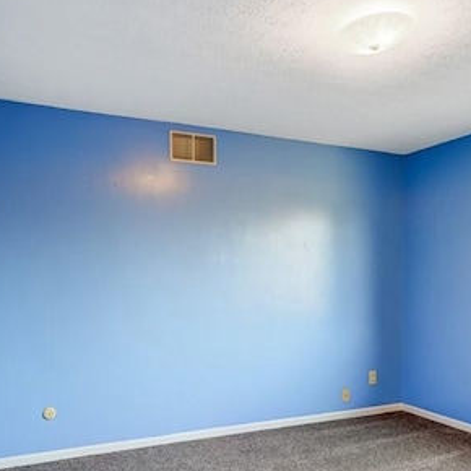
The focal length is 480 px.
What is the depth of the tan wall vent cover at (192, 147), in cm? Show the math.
Endpoints: (169, 145), (216, 149)
Real span ~ 36.5 cm
Span in pixels = sqrt((216 - 169)**2 + (149 - 145)**2) = 47 px
Distance from the camera = focal length * real span / span in pixels = 480 * 36.5 / 47 = 372.8 cm
